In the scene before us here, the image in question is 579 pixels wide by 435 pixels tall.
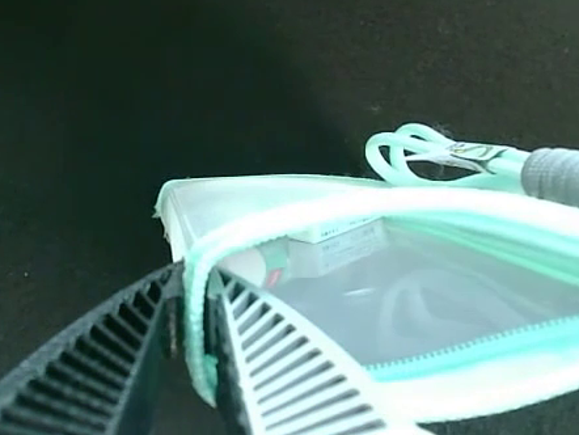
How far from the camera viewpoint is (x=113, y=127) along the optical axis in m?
0.27

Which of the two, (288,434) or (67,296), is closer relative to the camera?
(288,434)

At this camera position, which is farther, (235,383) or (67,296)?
(67,296)

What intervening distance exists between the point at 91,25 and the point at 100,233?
98 millimetres

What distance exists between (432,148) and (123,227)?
15.2cm

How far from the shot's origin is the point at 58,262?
0.869ft

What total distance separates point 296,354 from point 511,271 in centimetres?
8.1

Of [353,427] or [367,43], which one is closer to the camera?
[353,427]

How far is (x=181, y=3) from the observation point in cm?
27.8

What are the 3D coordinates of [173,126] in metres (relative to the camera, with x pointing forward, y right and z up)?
(0.275, -0.055, 0.043)

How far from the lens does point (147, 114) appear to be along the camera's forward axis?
0.27 m

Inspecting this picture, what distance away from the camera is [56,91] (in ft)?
0.88

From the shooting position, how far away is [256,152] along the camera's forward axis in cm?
28.0

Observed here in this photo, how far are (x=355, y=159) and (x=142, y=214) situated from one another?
10.5 centimetres

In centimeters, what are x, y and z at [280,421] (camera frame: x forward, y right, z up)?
(9.1, -0.1, -3.1)

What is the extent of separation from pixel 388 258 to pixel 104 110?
0.533 feet

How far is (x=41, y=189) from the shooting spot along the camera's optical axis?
0.869 ft

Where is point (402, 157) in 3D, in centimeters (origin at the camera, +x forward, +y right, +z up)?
(28.8, 5.4, 2.9)

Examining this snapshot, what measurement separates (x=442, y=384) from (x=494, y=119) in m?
0.20

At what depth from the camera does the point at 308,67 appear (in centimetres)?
28.6

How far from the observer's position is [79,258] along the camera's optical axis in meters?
0.27
